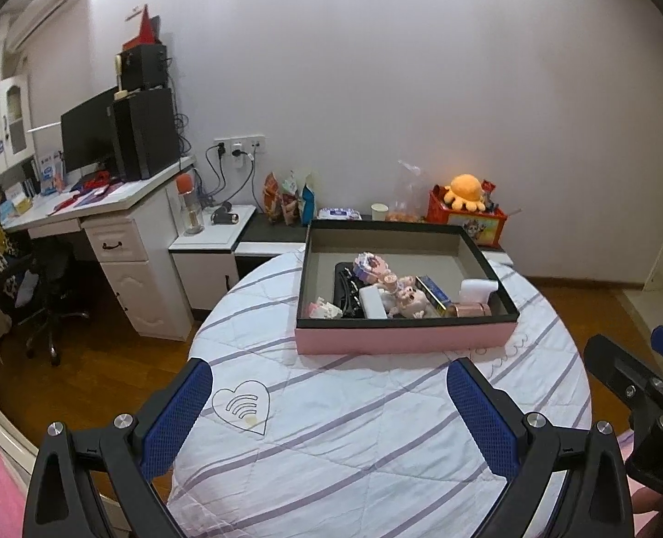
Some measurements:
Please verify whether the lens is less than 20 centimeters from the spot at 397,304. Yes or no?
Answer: no
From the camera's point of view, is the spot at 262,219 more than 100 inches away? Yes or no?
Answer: no
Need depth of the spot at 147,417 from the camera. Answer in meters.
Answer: approximately 0.063 meters
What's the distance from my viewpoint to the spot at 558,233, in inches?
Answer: approximately 52.2 inches
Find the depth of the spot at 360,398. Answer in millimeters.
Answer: approximately 280 millimeters
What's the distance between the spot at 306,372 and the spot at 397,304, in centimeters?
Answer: approximately 14.5 centimeters
